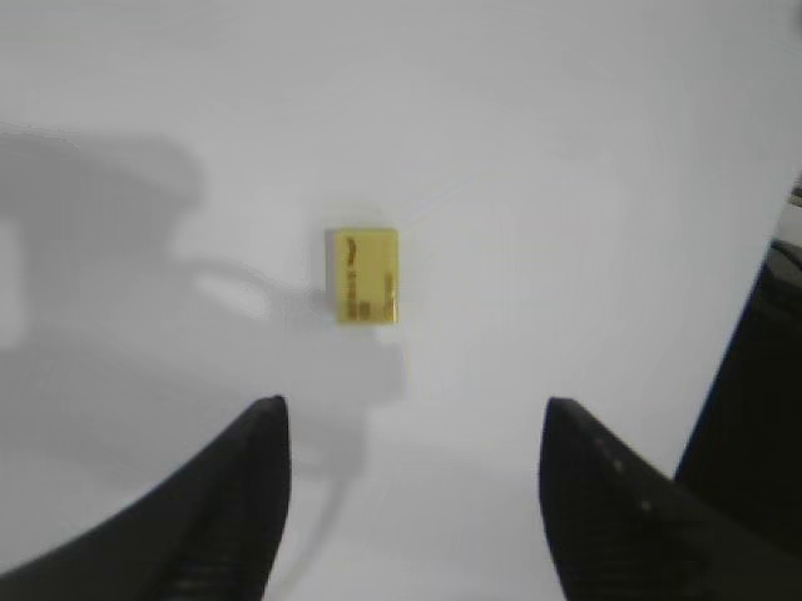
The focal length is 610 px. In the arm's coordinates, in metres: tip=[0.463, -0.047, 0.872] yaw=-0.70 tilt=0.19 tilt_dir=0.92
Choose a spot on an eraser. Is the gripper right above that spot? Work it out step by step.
Eraser: pixel (365, 274)
Spot straight below the gripper: (413, 327)
Gap right in the picture ≈ -0.017 m
Gap up in the picture ≈ 0.021 m
Picture right, in the arm's axes = (cos(yaw), sin(yaw)) = (cos(-0.70), sin(-0.70)) = (0.765, -0.644)
Picture up, in the arm's axes = (-sin(yaw), cos(yaw)) = (0.644, 0.765)
Move = gap right × picture right + gap up × picture up = -0.017 × (0.765, -0.644) + 0.021 × (0.644, 0.765) = (0.001, 0.027) m
New position = tip + move = (0.463, -0.047) + (0.001, 0.027) = (0.464, -0.020) m
Distance to move = √(0.001² + 0.027²) = 0.027 m
Lined up (within 0.02 m)? 0.027 ≥ 0.02, so no
